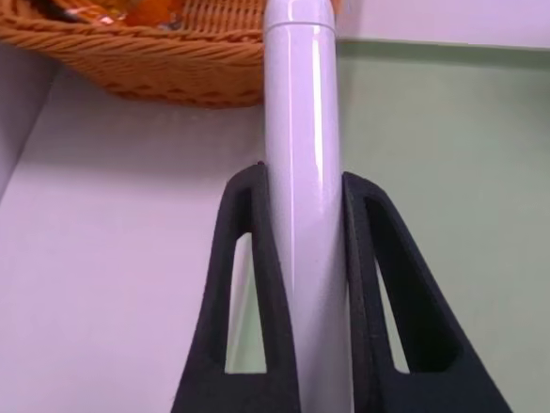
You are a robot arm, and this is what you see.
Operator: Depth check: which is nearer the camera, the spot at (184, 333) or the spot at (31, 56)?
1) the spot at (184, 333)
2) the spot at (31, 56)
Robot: 1
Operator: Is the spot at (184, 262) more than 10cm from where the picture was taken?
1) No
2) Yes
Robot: 2
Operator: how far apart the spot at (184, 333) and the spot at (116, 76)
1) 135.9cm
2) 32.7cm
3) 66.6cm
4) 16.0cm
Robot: 4
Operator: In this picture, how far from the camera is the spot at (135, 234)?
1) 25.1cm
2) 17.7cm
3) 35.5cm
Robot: 3
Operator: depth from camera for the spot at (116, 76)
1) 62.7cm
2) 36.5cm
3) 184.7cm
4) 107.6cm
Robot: 2
